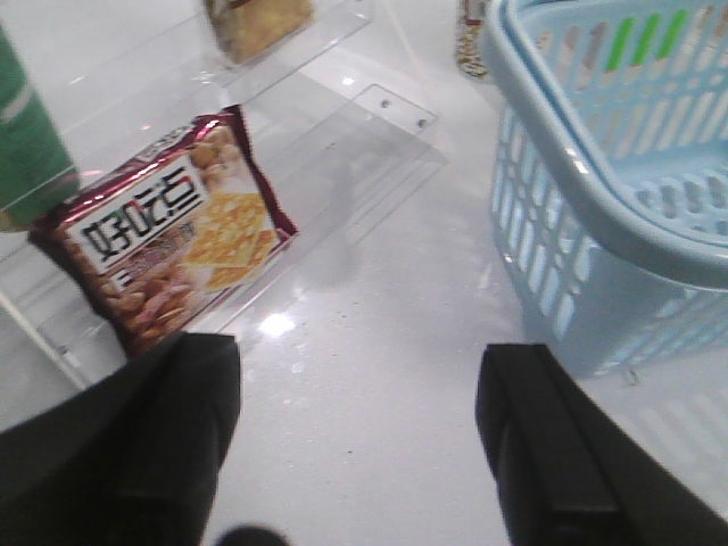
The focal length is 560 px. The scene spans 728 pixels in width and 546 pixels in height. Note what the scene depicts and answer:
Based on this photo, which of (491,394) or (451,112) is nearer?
(491,394)

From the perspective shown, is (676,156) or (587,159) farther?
(676,156)

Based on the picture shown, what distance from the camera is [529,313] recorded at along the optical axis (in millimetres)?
408

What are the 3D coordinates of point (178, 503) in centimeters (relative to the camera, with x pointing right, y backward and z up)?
(-2.5, -7.4, -3.4)

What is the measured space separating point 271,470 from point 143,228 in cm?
17.0

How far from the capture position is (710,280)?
8.72 inches

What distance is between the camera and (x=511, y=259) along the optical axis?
422 mm

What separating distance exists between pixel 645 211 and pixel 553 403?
0.551ft

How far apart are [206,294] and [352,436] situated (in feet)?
0.458

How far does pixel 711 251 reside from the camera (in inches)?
8.51

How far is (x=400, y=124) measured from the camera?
54.5 centimetres

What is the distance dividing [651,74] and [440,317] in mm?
234

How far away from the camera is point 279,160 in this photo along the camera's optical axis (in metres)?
0.520

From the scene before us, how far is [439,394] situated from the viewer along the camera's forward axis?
0.379 meters

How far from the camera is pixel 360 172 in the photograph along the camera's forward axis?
508 millimetres

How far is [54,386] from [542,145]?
356 mm

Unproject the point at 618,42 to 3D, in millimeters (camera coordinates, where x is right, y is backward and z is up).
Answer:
(172, -383, 140)

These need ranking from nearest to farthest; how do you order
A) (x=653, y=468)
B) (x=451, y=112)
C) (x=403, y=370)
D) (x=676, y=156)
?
(x=653, y=468)
(x=403, y=370)
(x=676, y=156)
(x=451, y=112)

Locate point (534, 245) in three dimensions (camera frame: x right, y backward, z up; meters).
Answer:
(0.111, -0.366, 0.002)

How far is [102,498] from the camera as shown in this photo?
0.246ft

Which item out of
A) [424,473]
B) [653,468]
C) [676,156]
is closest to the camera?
[653,468]

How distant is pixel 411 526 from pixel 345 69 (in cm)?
44.9

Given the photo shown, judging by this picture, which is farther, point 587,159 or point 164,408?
point 587,159
